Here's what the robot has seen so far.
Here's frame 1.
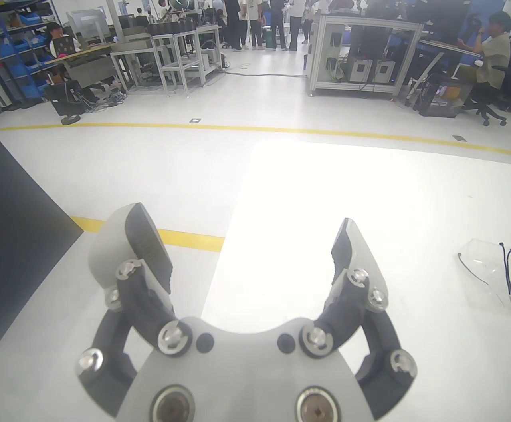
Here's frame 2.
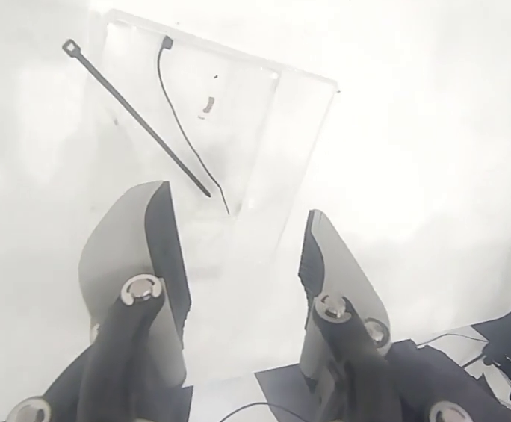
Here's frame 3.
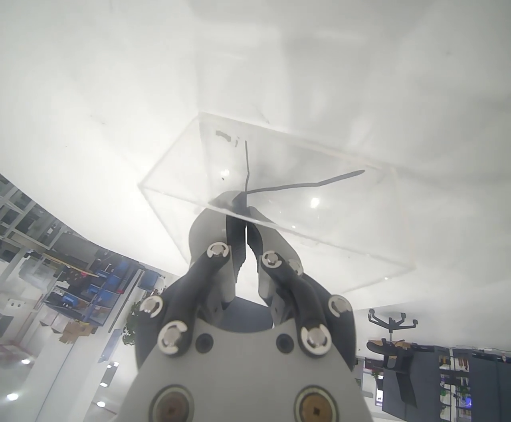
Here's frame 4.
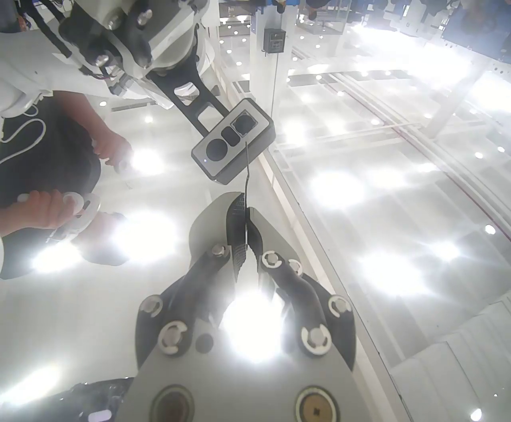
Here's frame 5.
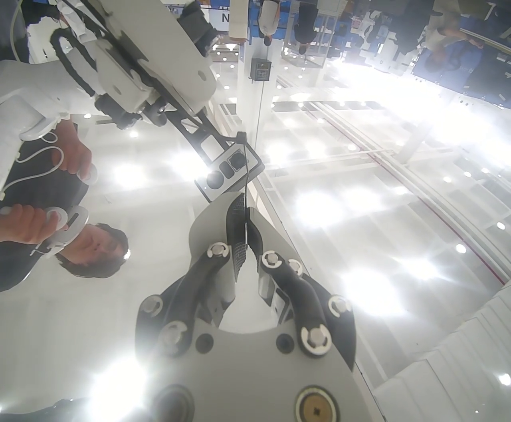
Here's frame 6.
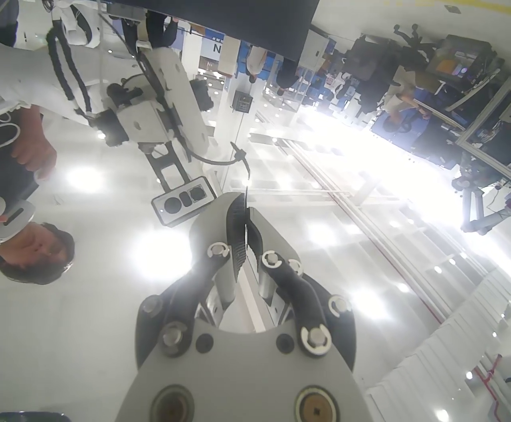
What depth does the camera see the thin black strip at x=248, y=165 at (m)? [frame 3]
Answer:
0.1 meters
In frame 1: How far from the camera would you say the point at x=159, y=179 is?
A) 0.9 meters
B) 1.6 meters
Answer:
B
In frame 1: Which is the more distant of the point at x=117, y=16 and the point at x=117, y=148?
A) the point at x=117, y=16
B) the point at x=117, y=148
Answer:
A
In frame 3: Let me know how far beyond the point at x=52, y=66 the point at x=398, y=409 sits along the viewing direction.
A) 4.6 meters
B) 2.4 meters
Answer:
B
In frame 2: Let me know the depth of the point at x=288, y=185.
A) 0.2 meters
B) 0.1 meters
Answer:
A
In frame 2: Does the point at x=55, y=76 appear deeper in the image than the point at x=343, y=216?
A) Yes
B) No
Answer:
B
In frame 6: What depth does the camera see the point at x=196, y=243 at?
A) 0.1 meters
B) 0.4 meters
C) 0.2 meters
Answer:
A
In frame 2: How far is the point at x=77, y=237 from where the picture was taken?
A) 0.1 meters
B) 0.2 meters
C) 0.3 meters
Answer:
B
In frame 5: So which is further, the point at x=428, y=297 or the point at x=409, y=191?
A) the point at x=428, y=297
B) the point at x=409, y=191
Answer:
B
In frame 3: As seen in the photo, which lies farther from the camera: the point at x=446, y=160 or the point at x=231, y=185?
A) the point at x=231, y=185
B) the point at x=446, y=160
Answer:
A
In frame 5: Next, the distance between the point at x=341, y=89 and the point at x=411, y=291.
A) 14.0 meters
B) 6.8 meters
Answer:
B
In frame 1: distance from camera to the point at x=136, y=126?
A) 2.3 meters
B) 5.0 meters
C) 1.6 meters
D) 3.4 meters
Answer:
A
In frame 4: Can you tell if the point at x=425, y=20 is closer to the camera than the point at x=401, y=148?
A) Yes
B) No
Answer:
A
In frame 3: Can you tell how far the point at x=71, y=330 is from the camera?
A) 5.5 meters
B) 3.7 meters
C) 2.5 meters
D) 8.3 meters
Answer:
B
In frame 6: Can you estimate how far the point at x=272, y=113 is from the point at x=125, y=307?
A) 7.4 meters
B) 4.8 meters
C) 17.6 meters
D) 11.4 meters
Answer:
A
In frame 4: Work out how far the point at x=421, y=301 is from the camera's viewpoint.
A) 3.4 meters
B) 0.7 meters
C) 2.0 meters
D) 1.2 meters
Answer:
A
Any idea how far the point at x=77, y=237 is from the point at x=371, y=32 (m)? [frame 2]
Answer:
0.2 meters
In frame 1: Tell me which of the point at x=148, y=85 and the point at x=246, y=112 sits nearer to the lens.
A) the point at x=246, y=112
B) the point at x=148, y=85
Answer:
A
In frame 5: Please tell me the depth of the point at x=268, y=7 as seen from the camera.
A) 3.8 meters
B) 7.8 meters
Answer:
A
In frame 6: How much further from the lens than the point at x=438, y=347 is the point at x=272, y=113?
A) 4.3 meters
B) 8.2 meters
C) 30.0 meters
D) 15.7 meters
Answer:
A
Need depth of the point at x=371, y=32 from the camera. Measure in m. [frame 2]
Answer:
0.2 meters
